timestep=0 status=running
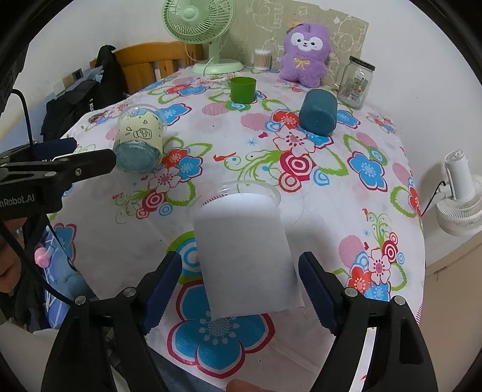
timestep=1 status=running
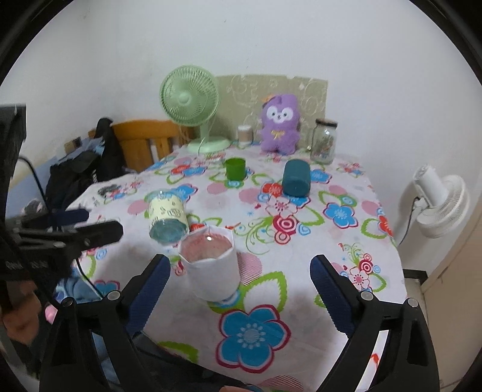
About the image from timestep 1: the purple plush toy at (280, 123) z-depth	0.572 m
